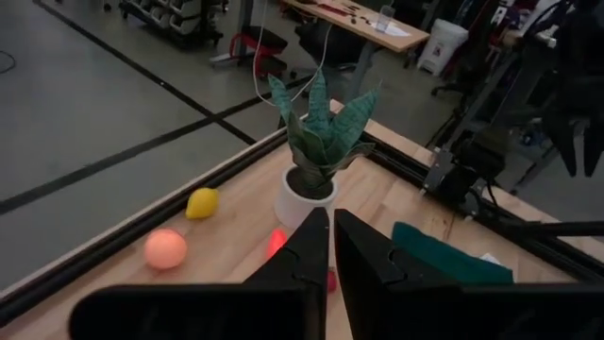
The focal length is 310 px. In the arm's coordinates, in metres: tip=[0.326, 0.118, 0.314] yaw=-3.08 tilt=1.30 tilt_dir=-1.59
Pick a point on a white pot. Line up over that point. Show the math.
White pot: at (303, 203)
Where the gripper would land: below the picture
Error right in the picture ≈ 0.055 m
Error up in the picture ≈ 0.278 m
Picture right, in the arm's axes = (cos(yaw), sin(yaw)) = (cos(-3.08), sin(-3.08)) = (-0.998, -0.062)
Picture up, in the arm's axes = (-sin(yaw), cos(yaw)) = (0.062, -0.998)
Move = error right × picture right + error up × picture up = 0.055 × (-0.998, -0.062) + 0.278 × (0.062, -0.998) = (-0.038, -0.281) m
Goal = tip + move = (0.326, 0.118) + (-0.038, -0.281) = (0.288, -0.163) m
Length of the move = √((-0.038)² + (-0.281)²) = 0.284 m
Lined up before the move (within 0.02 m)? 0.284 ≥ 0.02, so no
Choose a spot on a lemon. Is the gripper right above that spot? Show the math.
Lemon: at (202, 202)
Where the gripper would land: below the picture
Error right in the picture ≈ -0.096 m
Error up in the picture ≈ 0.276 m
Picture right, in the arm's axes = (cos(yaw), sin(yaw)) = (cos(-3.08), sin(-3.08)) = (-0.998, -0.062)
Picture up, in the arm's axes = (-sin(yaw), cos(yaw)) = (0.062, -0.998)
Move = error right × picture right + error up × picture up = -0.096 × (-0.998, -0.062) + 0.276 × (0.062, -0.998) = (0.113, -0.269) m
Goal = tip + move = (0.326, 0.118) + (0.113, -0.269) = (0.439, -0.151) m
Length of the move = √(0.113² + (-0.269)²) = 0.292 m
Lined up (within 0.02 m)? 0.292 ≥ 0.02, so no
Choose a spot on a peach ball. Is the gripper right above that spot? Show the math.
Peach ball: at (166, 247)
Where the gripper would land: below the picture
Error right in the picture ≈ -0.117 m
Error up in the picture ≈ 0.183 m
Picture right, in the arm's axes = (cos(yaw), sin(yaw)) = (cos(-3.08), sin(-3.08)) = (-0.998, -0.062)
Picture up, in the arm's axes = (-sin(yaw), cos(yaw)) = (0.062, -0.998)
Move = error right × picture right + error up × picture up = -0.117 × (-0.998, -0.062) + 0.183 × (0.062, -0.998) = (0.128, -0.175) m
Goal = tip + move = (0.326, 0.118) + (0.128, -0.175) = (0.454, -0.057) m
Length of the move = √(0.128² + (-0.175)²) = 0.217 m
Lined up (within 0.02 m)? 0.217 ≥ 0.02, so no
